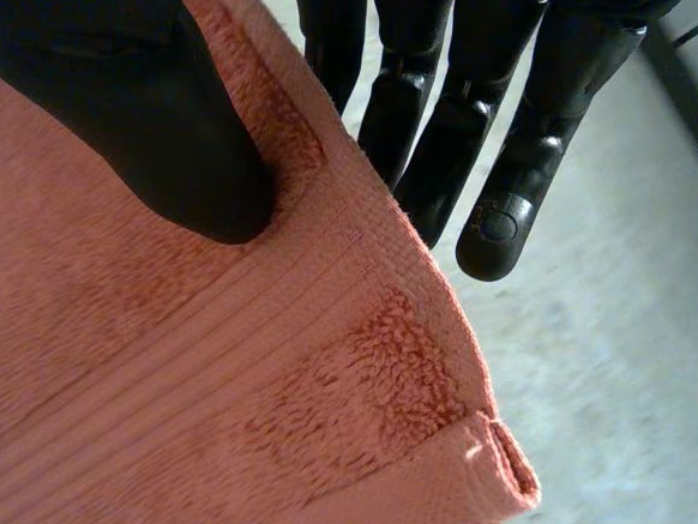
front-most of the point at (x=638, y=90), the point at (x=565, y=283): the point at (x=565, y=283)
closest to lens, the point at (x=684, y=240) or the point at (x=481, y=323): the point at (x=481, y=323)
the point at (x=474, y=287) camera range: 72.0cm
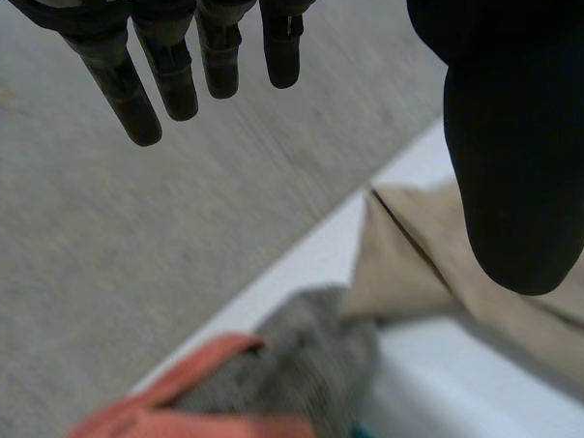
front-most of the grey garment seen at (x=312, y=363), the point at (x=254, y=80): the grey garment seen at (x=312, y=363)
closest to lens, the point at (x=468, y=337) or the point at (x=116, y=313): the point at (x=468, y=337)
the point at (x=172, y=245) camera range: 55.8cm
